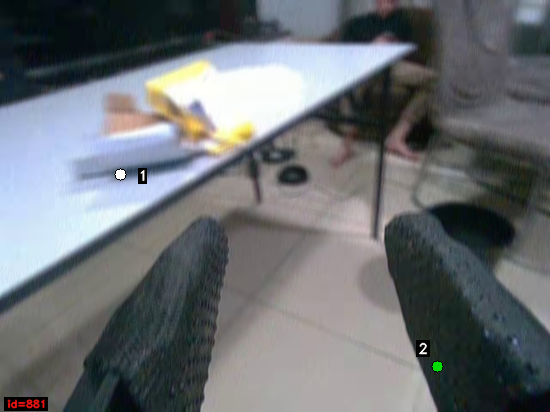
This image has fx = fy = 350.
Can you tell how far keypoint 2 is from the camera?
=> 7.1 centimetres
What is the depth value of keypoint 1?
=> 42.9 centimetres
